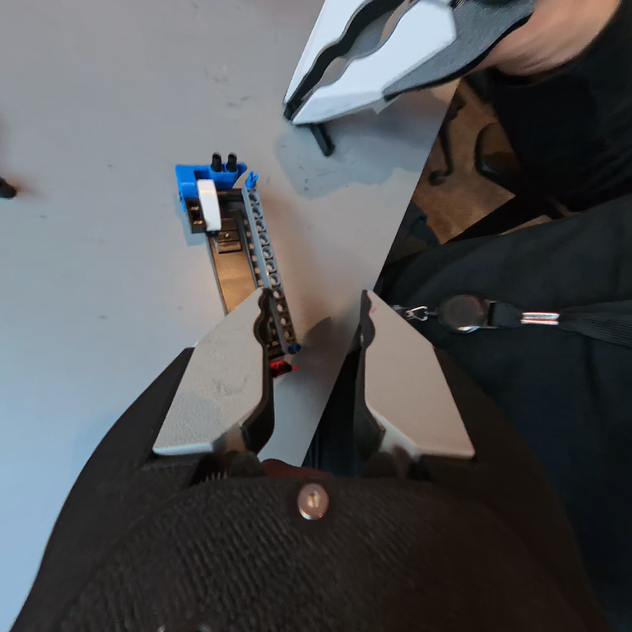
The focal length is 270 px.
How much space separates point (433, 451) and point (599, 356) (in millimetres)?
150

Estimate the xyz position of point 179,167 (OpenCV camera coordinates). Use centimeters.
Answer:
(-7.1, -7.7, 13.8)

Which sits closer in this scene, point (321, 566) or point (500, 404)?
point (321, 566)

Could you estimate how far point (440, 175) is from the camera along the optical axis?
1192mm

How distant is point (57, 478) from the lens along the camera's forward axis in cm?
12.1

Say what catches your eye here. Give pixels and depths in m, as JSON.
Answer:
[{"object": "counter", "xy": [102, 273], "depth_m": 0.137}, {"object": "grey lego beam assembly", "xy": [266, 253], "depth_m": 0.159}]

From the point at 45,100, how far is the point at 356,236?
19.1 cm

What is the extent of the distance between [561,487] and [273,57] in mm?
323

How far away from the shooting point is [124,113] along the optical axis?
15.0 centimetres

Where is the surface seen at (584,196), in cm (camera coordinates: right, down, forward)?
(29.5, -13.1, 29.1)

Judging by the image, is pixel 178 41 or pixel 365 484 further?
pixel 178 41

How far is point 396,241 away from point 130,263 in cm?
24.2

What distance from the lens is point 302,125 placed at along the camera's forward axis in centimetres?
19.7

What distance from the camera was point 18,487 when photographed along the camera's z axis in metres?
0.116

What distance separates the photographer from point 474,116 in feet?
4.623

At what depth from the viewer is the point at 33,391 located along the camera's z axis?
12.2 centimetres

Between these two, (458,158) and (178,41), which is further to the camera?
(458,158)

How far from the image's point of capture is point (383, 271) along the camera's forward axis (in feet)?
0.773
